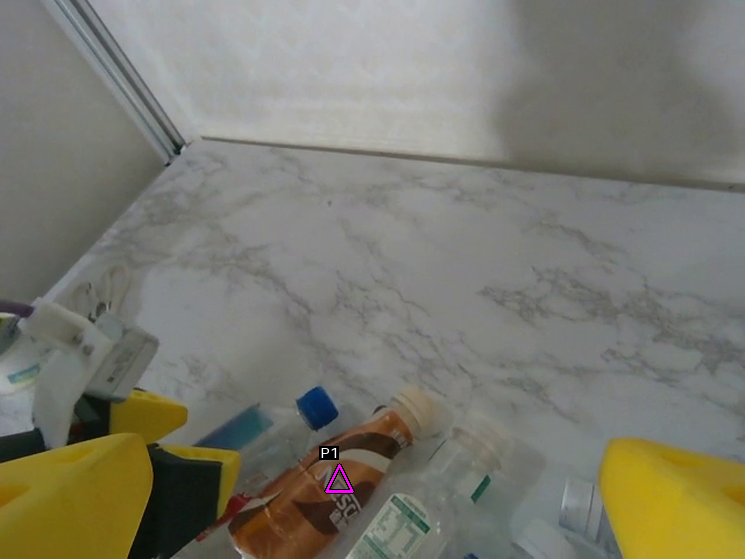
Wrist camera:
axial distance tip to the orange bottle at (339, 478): 152mm
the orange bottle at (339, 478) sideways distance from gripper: left: 24mm
